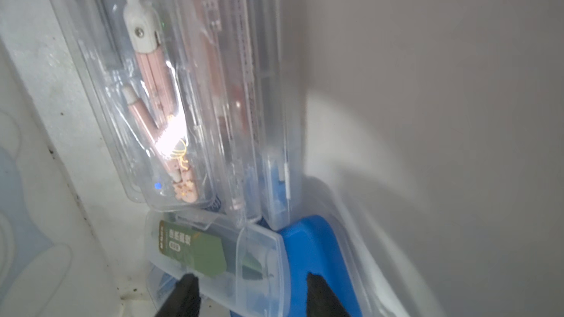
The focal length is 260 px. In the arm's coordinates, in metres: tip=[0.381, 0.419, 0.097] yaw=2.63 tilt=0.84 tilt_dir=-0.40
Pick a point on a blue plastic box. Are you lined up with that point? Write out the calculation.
Blue plastic box: pixel (325, 250)
Where the gripper would land, going straight down: (314, 236)
Gap right in the image ≈ 0.006 m
Gap up in the image ≈ -0.006 m
Image right, in the arm's axes = (cos(yaw), sin(yaw)) = (cos(2.63), sin(2.63)) = (-0.872, 0.490)
Image up, in the arm's axes = (-sin(yaw), cos(yaw)) = (-0.490, -0.872)
Move = gap right × image right + gap up × image up = 0.006 × (-0.872, 0.490) + (-0.006) × (-0.490, -0.872) = (-0.002, 0.008) m
Target = tip + move = (0.381, 0.419) + (-0.002, 0.008) = (0.379, 0.427) m
Distance to move = √((-0.002)² + 0.008²) = 0.008 m
Lined up (within 0.02 m)? 0.008 < 0.02, so yes
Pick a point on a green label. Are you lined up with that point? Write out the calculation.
Green label: pixel (202, 254)
Where the gripper would land, going straight down: (314, 236)
Gap right in the image ≈ -0.052 m
Gap up in the image ≈ -0.037 m
Image right, in the arm's axes = (cos(yaw), sin(yaw)) = (cos(2.63), sin(2.63)) = (-0.872, 0.490)
Image up, in the arm's axes = (-sin(yaw), cos(yaw)) = (-0.490, -0.872)
Move = gap right × image right + gap up × image up = -0.052 × (-0.872, 0.490) + (-0.037) × (-0.490, -0.872) = (0.063, 0.007) m
Target = tip + move = (0.381, 0.419) + (0.063, 0.007) = (0.444, 0.426) m
Distance to move = √(0.063² + 0.007²) = 0.063 m
Lined up (within 0.02 m)? 0.063 ≥ 0.02, so no
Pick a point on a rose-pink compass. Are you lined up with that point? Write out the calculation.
Rose-pink compass: pixel (151, 70)
Where the gripper would land, going straight down: (314, 236)
Gap right in the image ≈ -0.079 m
Gap up in the image ≈ 0.059 m
Image right, in the arm's axes = (cos(yaw), sin(yaw)) = (cos(2.63), sin(2.63)) = (-0.872, 0.490)
Image up, in the arm's axes = (-sin(yaw), cos(yaw)) = (-0.490, -0.872)
Move = gap right × image right + gap up × image up = -0.079 × (-0.872, 0.490) + 0.059 × (-0.490, -0.872) = (0.040, -0.090) m
Target = tip + move = (0.381, 0.419) + (0.040, -0.090) = (0.421, 0.329) m
Distance to move = √(0.040² + (-0.090)²) = 0.098 m
Lined up (within 0.02 m)? 0.098 ≥ 0.02, so no
